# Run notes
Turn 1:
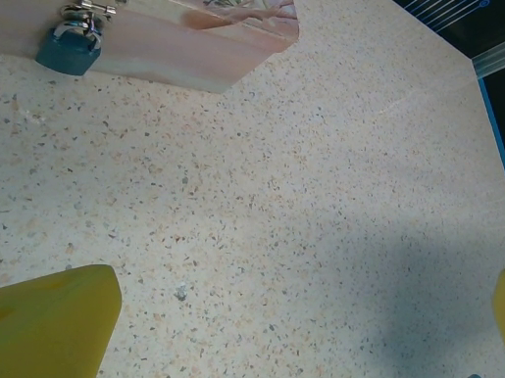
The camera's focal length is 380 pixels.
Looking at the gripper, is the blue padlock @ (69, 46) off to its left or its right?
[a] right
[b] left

[b] left

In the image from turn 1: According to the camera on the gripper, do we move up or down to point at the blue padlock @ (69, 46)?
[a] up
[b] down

[a] up

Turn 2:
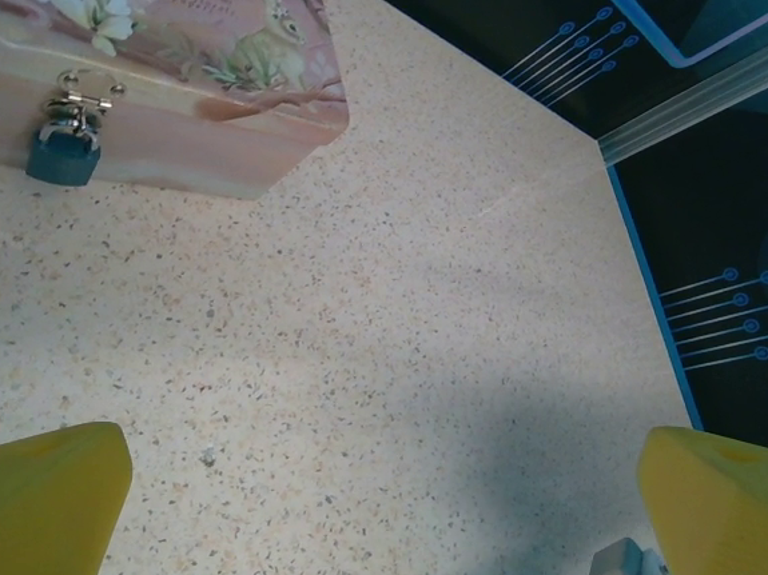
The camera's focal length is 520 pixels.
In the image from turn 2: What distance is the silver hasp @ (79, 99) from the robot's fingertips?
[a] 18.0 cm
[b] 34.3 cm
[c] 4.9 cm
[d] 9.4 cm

[a] 18.0 cm

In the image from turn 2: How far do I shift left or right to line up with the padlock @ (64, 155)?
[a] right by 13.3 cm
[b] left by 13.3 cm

[b] left by 13.3 cm

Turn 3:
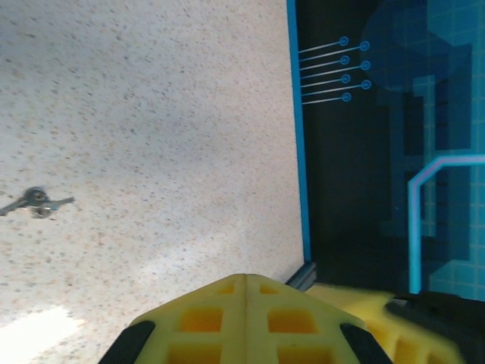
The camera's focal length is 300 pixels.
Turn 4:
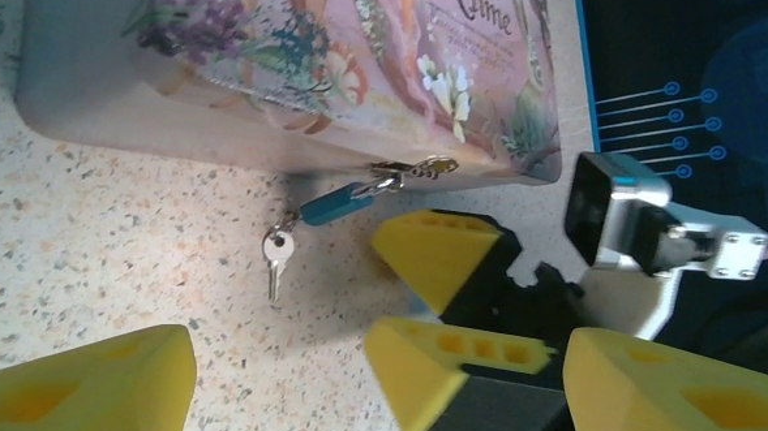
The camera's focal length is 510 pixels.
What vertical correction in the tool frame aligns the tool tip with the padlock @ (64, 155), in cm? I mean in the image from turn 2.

up by 1.5 cm

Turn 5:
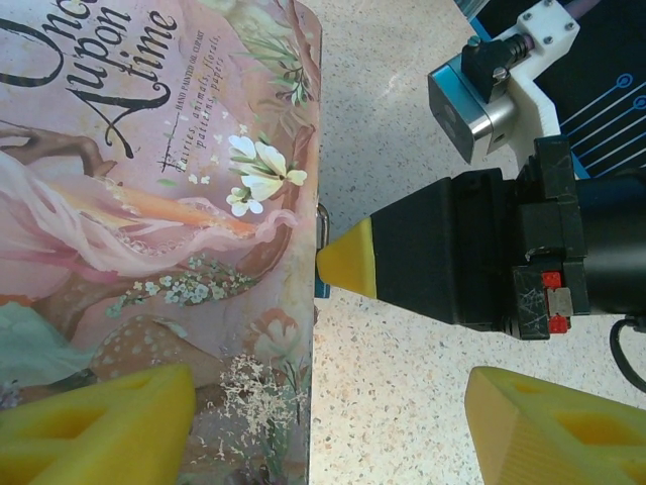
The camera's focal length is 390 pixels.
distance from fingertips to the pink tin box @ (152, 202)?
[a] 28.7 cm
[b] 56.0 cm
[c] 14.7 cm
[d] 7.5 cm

[d] 7.5 cm

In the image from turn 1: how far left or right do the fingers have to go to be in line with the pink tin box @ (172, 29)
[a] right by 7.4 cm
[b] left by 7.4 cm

[b] left by 7.4 cm

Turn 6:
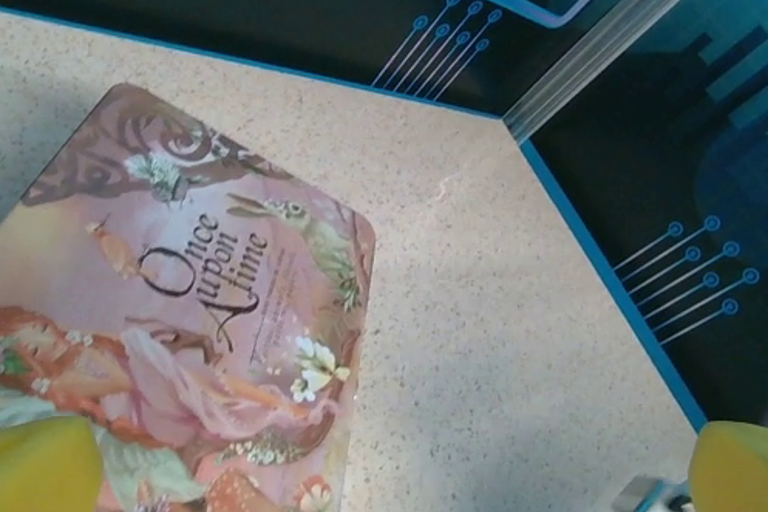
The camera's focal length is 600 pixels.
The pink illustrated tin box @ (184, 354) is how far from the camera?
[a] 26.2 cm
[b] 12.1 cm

[a] 26.2 cm

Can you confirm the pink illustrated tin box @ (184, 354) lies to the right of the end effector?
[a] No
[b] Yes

[a] No

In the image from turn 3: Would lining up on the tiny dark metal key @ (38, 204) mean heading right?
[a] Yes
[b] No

[b] No

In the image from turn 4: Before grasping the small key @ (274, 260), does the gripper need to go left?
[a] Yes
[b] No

[a] Yes

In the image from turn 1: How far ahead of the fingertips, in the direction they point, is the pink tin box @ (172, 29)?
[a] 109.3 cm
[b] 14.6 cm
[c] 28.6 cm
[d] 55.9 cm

[b] 14.6 cm

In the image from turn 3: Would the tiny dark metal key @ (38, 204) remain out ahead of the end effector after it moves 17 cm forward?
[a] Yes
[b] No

[b] No

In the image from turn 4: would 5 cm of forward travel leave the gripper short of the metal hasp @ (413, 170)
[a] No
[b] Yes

[b] Yes

